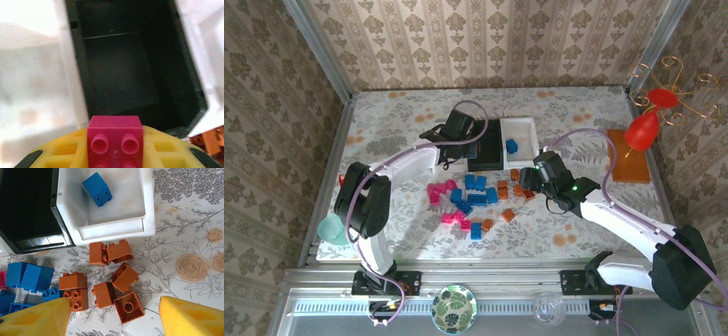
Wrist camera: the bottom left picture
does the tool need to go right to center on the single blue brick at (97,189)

no

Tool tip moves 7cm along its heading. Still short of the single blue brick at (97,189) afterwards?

yes

